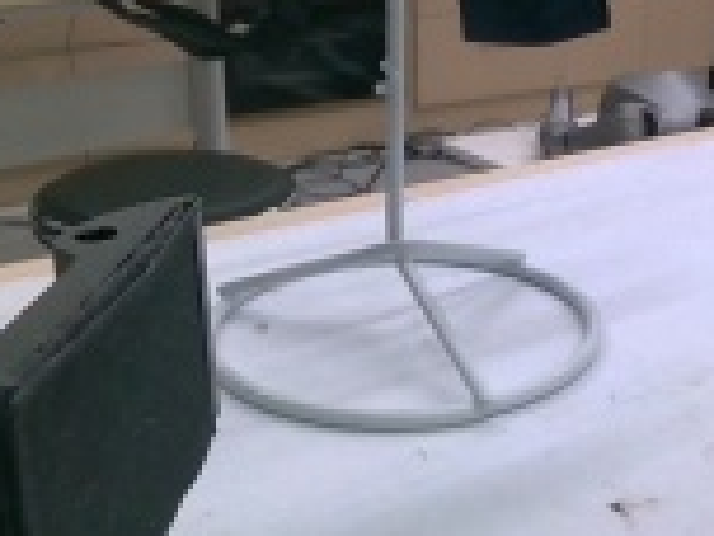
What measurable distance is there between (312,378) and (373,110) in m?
2.69

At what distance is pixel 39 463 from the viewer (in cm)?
7.1

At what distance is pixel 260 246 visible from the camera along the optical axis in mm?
439

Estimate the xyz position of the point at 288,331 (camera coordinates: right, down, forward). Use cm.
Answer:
(-2.2, 2.2, 36.5)

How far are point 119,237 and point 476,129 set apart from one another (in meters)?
3.05

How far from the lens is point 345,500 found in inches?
10.50

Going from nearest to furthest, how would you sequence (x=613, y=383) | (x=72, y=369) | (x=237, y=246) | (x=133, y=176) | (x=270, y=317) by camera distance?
(x=72, y=369) < (x=613, y=383) < (x=270, y=317) < (x=237, y=246) < (x=133, y=176)

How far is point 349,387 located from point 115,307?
0.806 feet

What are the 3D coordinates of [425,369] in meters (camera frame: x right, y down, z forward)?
(0.023, 0.032, 0.332)

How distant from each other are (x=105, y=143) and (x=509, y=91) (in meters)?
1.52

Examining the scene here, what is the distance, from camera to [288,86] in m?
2.89

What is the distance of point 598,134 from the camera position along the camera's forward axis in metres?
2.51

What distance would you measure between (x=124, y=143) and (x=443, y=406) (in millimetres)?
1794

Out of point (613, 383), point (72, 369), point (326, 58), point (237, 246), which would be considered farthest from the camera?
point (326, 58)

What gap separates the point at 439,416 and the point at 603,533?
0.07 metres

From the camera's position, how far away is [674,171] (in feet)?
1.73

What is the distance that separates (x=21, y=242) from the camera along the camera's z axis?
232.7cm

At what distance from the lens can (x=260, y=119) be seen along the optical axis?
2.80 m

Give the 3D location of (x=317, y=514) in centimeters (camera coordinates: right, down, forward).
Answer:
(-0.9, 6.1, 26.2)

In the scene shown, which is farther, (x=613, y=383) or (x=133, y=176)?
(x=133, y=176)

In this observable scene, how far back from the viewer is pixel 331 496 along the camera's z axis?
0.27m

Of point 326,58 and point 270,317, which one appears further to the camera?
point 326,58
